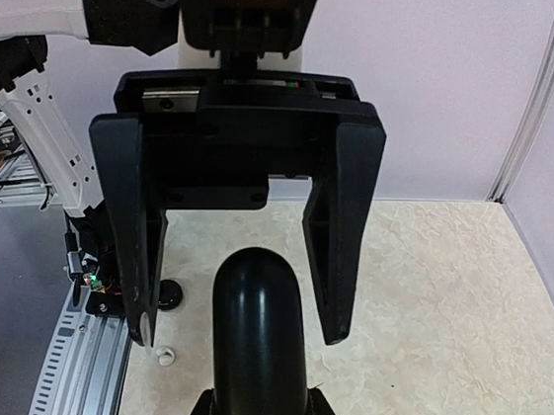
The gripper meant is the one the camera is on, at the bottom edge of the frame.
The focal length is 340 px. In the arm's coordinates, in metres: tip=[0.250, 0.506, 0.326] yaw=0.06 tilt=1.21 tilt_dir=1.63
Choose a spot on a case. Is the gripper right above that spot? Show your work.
Case: pixel (260, 341)
Going straight down, the gripper lands at: (262, 404)
Offset right in the image ≈ 0.001 m
Offset up in the image ≈ 0.010 m
Image right, in the arm's axes = (cos(yaw), sin(yaw)) = (cos(0.06), sin(0.06)) = (0.998, 0.060)
Image up, in the arm's axes = (-sin(yaw), cos(yaw)) = (-0.060, 0.998)
Move = offset right * image right + offset up * image up = 0.001 * (0.998, 0.060) + 0.010 * (-0.060, 0.998) = (0.000, 0.010) m
Target = tip + move = (0.250, 0.506) + (0.000, 0.010) = (0.250, 0.516) m
Distance to move = sqrt(0.000^2 + 0.010^2) = 0.010 m
Lined up (within 0.02 m)? 0.010 < 0.02, so yes
